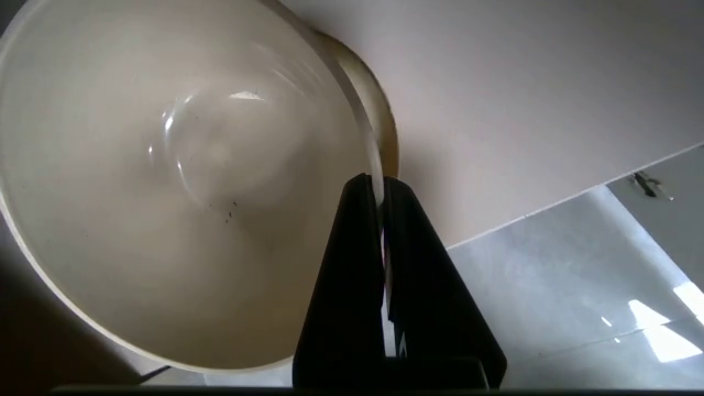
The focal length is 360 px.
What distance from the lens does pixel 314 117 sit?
165 millimetres

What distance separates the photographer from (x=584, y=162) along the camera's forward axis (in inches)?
5.75

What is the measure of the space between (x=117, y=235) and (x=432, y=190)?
5.97 inches

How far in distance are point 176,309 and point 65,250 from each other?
0.174 feet

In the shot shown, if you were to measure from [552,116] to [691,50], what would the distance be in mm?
50

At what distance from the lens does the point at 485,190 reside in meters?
0.161

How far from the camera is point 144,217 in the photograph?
0.179 metres

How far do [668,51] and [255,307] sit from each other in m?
0.199

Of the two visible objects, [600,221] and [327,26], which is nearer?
[327,26]

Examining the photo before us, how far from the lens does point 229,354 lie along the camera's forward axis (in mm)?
148

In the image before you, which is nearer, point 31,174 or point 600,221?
point 31,174

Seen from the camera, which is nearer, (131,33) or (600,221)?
(131,33)

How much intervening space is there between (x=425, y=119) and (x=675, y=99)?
0.095 meters

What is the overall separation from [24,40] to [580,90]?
8.39 inches

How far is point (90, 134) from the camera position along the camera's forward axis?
0.531 feet

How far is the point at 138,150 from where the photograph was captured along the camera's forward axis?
0.178 m

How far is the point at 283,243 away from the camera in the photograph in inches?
7.15

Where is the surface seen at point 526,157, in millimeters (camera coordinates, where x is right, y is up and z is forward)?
(77, 17, 155)

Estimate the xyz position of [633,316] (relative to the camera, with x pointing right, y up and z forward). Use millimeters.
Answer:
(390, -163, 490)

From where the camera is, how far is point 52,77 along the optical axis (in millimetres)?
141

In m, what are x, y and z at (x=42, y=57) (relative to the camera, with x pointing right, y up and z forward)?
(-0.117, 0.053, 0.135)
